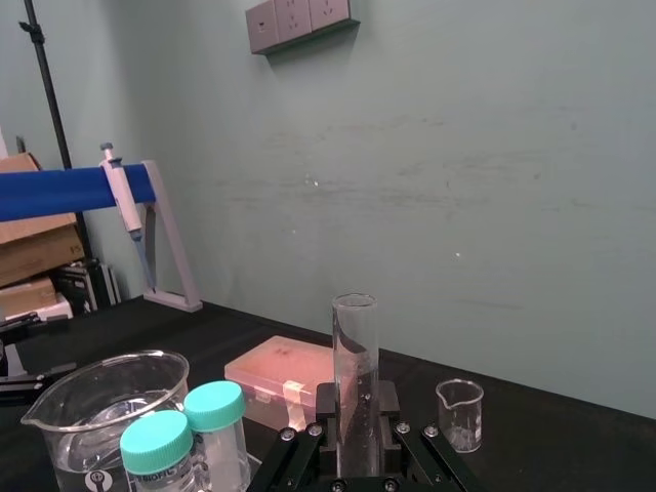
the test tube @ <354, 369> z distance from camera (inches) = 6.0
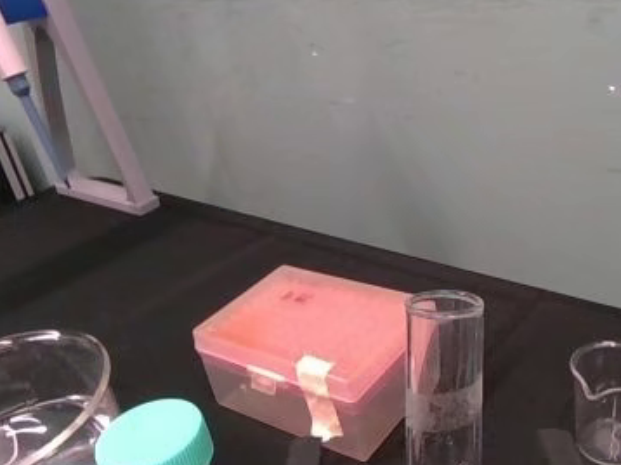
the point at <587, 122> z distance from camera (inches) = 26.9
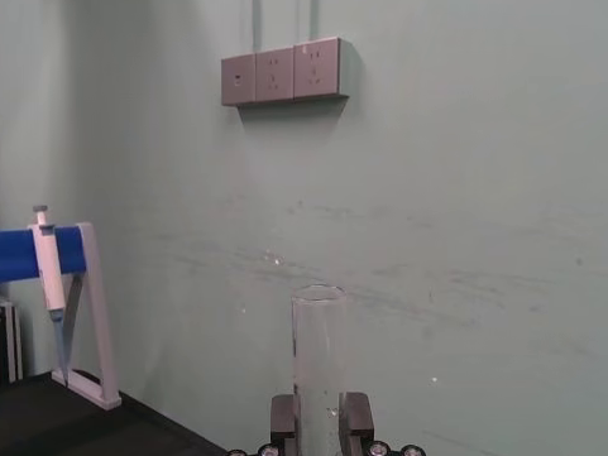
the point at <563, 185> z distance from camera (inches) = 25.0
